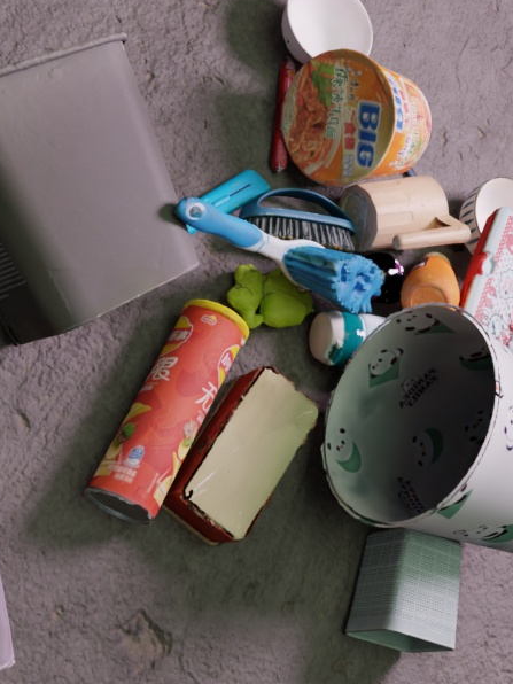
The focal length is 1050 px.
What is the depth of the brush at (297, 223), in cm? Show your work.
Opposite edges: (241, 208), (354, 231)
Physical size across the line of sight ≈ 12.8 cm
Apparent size = √((354 − 241)² + (231 − 208)²) = 115 px
Distance from the camera = focal length × physical size / apparent size = 1050 × 12.8 / 115 = 116.9 cm
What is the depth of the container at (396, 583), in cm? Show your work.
Opposite edges: (400, 528), (400, 651)
Physical size across the line of sight ≈ 13.0 cm
Apparent size = 651 − 528 = 123 px
Distance from the camera = focal length × physical size / apparent size = 1050 × 13.0 / 123 = 111.0 cm
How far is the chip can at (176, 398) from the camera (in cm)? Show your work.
Opposite edges: (225, 305), (112, 515)
Physical size across the line of sight ≈ 22.9 cm
Apparent size = √((225 − 112)² + (515 − 305)²) = 238 px
Distance from the camera = focal length × physical size / apparent size = 1050 × 22.9 / 238 = 101.0 cm
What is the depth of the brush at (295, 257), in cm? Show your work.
Opposite edges: (175, 208), (379, 295)
Physical size across the line of sight ≈ 22.0 cm
Apparent size = √((379 − 175)² + (295 − 208)²) = 222 px
Distance from the camera = focal length × physical size / apparent size = 1050 × 22.0 / 222 = 104.1 cm
